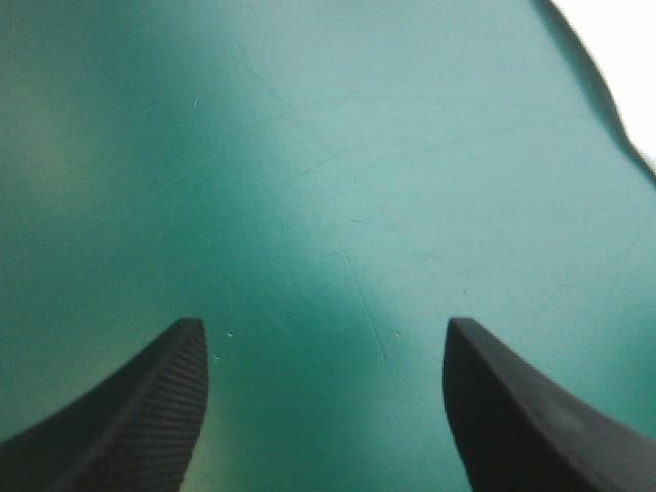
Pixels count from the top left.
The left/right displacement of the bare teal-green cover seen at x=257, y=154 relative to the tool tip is 3.7 centimetres to the left.
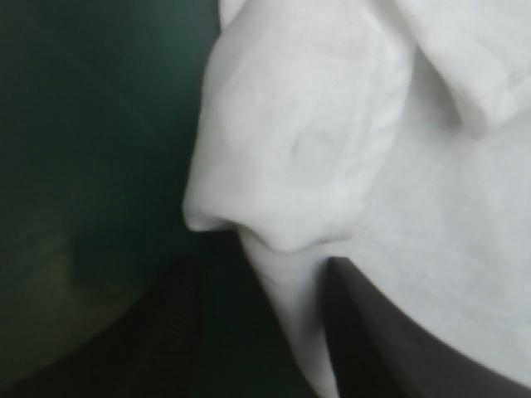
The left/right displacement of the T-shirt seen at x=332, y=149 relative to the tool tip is 1.7 centimetres to the right.
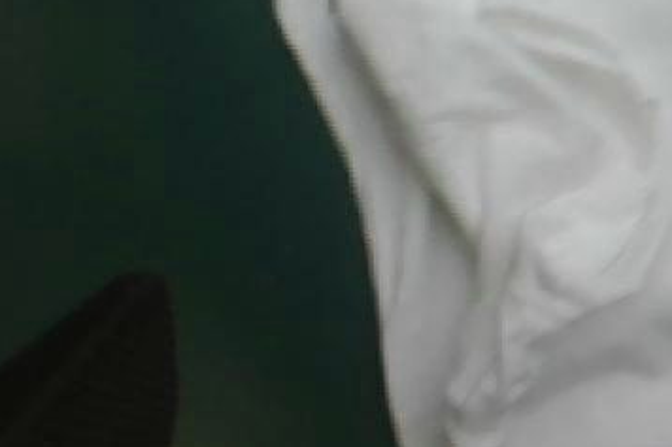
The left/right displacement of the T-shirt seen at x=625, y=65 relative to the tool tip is 6.6 centimetres to the right.
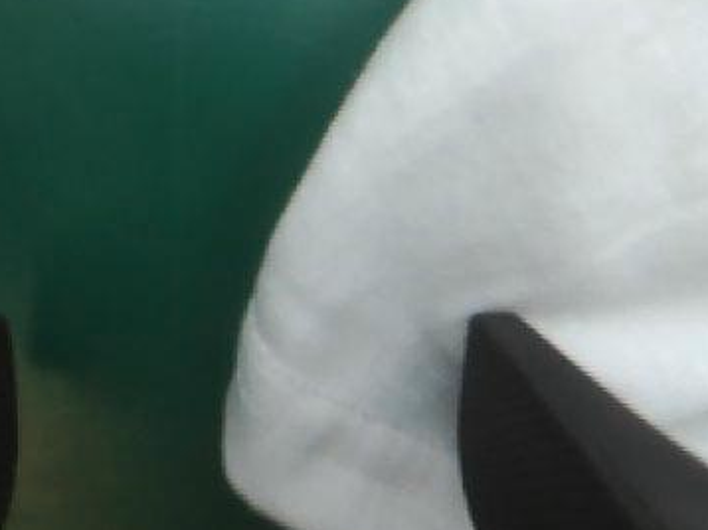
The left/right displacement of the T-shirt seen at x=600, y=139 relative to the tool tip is 4.1 centimetres to the right.
